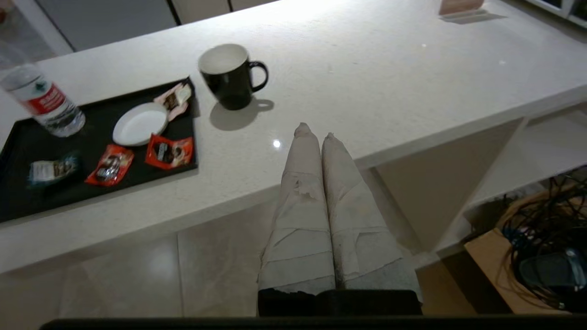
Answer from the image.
the black mug grasp width = 10.8 centimeters
the dark teal sachet observed depth = 48.5 centimeters
